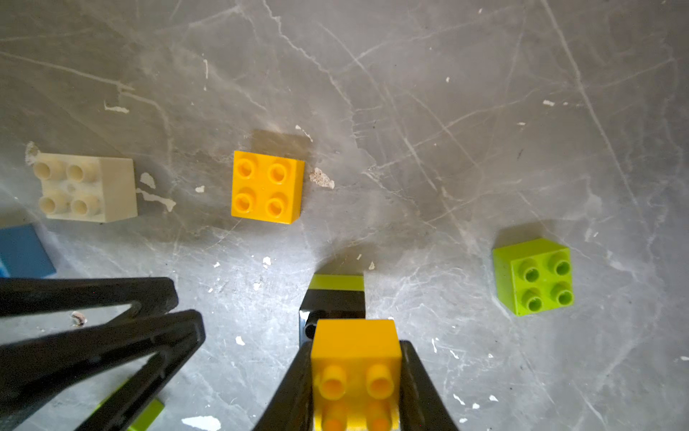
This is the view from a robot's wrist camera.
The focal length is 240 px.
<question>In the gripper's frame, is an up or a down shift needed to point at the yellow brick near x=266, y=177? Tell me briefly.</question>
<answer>Move the gripper up.</answer>
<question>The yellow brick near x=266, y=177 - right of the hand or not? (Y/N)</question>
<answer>N</answer>
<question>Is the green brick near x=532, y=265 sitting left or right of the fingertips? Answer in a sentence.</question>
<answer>Relative to my fingers, the green brick near x=532, y=265 is on my right.</answer>
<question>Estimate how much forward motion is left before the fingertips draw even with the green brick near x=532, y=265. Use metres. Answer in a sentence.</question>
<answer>The gripper's remaining advance to be level with the green brick near x=532, y=265 is 0.041 m.</answer>
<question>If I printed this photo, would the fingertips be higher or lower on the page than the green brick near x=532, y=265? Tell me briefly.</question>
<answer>The fingertips are lower in the photo.</answer>
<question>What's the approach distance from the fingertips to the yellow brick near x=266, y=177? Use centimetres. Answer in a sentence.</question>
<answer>For the fingertips to be even with the yellow brick near x=266, y=177, the arm must advance 5.6 cm.</answer>
